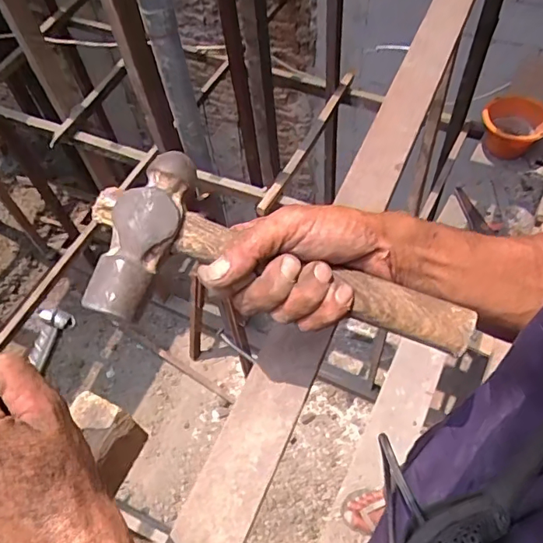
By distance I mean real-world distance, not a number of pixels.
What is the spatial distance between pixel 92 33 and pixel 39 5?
0.835ft

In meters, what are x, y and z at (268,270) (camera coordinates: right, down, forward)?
(-0.002, -0.001, 0.306)

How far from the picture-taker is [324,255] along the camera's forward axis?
30.9 cm

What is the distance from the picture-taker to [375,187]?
1.663 feet

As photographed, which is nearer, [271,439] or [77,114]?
[271,439]

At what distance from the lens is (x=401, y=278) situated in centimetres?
34.4

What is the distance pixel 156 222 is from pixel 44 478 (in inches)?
6.23

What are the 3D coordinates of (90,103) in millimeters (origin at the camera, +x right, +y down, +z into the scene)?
(-874, -814, 2382)

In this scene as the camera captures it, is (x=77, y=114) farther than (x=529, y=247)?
Yes

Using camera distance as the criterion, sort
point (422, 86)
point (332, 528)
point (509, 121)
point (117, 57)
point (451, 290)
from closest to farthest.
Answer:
point (451, 290) → point (422, 86) → point (332, 528) → point (509, 121) → point (117, 57)

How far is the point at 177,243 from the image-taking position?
12.59 inches

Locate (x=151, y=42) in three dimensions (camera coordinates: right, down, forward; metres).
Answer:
(-0.457, -0.871, 1.873)

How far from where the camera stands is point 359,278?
31.9 cm

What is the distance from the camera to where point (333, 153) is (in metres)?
2.834

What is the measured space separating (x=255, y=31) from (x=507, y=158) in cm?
112.5

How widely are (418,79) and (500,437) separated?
1.397ft

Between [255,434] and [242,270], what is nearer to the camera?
[242,270]

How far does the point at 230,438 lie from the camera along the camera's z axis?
0.374 meters

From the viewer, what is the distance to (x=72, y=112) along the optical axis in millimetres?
2241

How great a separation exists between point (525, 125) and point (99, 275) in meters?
2.175

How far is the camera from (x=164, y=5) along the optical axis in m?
1.930

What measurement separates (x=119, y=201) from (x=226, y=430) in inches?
7.40

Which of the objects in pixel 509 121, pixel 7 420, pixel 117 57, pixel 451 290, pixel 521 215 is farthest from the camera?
pixel 117 57
